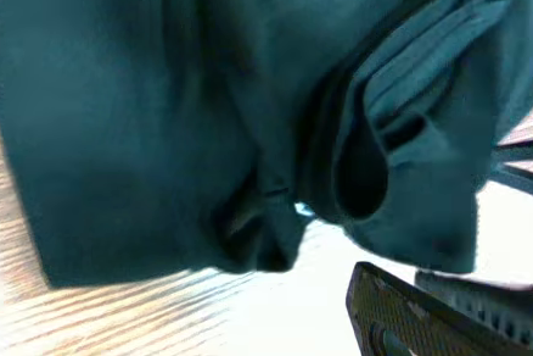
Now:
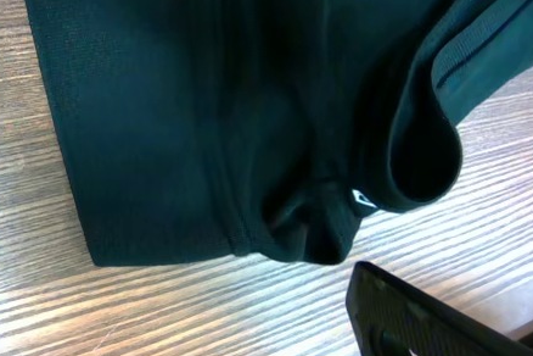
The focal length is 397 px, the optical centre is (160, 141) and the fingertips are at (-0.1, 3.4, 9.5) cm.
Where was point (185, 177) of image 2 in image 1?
[135, 195]
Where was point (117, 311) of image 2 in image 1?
[78, 331]
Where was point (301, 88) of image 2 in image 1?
[242, 108]
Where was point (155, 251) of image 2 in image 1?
[111, 270]
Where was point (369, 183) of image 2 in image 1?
[314, 195]
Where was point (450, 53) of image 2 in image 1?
[383, 76]
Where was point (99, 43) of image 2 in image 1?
[42, 62]
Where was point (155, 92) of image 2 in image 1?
[100, 112]
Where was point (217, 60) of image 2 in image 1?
[160, 80]
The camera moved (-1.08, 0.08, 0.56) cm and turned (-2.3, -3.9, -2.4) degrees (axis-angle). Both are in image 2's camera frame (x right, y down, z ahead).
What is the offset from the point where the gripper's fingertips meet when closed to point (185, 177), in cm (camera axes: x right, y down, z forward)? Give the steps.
Match in image 1: (135, 195)
Lens distortion: small
Corrected for the turn = (135, 195) rotated by (2.3, 3.9, 2.4) degrees = (160, 178)
Disparity in x = 160 - 185 = -25 px
Pixels from centre = 160 - 160 = 0 px
Depth = (focal length * move right - pixels from centre * move ahead) / disparity = (397 * (-1.08) - 0 * 0.56) / (-25) = (-428.76 - 0) / (-25) = -428.76 / (-25) = 17.2 cm
Right of the camera = (x - centre x) * depth / focal length = (185 - 160) * 17.2 / 397 = 1.1 cm
Down from the camera = (y - centre y) * depth / focal length = (177 - 141) * 17.2 / 397 = 1.6 cm
Offset = (right, down, depth) - fingertips = (1.1, 1.6, 17.2) - (-0.1, 3.4, 9.5) = (1.2, -1.8, 7.7) cm
Between the fingers? no
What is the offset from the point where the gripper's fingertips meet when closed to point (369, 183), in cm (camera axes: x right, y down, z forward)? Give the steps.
Match in image 1: (314, 195)
Lens distortion: small
Corrected for the turn = (314, 195) rotated by (2.3, 3.9, 2.4) degrees = (343, 187)
Disparity in x = 343 - 369 = -26 px
Pixels from centre = 343 - 160 = 183 px
Depth = (focal length * move right - pixels from centre * move ahead) / disparity = (397 * (-1.08) - 183 * 0.56) / (-26) = (-428.76 - 102.48) / (-26) = -531.24 / (-26) = 20.4 cm
Right of the camera: about 10.9 cm
Down from the camera: about 2.2 cm
Offset = (right, down, depth) - fingertips = (10.9, 2.2, 20.4) - (-0.1, 3.4, 9.5) = (11.0, -1.2, 10.9) cm
Between the fingers? no
